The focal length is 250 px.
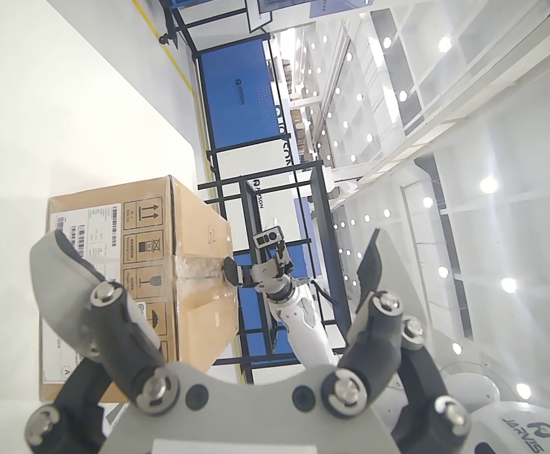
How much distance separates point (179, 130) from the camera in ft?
8.430

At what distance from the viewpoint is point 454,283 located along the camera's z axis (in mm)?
4935

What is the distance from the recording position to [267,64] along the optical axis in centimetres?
343.1

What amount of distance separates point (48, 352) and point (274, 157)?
10.889 feet

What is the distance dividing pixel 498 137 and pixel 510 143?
0.211 m

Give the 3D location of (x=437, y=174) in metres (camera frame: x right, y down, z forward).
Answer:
(3.159, -1.029, 5.060)

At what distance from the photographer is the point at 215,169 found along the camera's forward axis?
134.08 inches

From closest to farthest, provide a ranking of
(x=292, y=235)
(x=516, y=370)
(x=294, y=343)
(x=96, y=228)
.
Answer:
(x=96, y=228) → (x=294, y=343) → (x=292, y=235) → (x=516, y=370)

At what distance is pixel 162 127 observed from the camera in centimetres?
64.6

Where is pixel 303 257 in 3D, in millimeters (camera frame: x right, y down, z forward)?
(366, 386, 3289)

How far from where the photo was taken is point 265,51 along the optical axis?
3441mm

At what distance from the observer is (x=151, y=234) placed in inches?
10.22

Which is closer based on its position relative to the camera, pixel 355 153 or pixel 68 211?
pixel 68 211

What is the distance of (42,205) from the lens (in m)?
0.263

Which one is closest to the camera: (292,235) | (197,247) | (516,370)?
(197,247)

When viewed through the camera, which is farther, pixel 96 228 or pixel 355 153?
pixel 355 153

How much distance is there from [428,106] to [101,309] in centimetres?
544.4

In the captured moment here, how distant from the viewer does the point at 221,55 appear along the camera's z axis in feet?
11.398

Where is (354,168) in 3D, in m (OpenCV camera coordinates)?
(1.682, -1.238, 5.432)

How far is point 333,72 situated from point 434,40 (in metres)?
1.641

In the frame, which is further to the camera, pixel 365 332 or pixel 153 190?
pixel 153 190

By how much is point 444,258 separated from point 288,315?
5.566 metres

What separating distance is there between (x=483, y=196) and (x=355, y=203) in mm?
2403
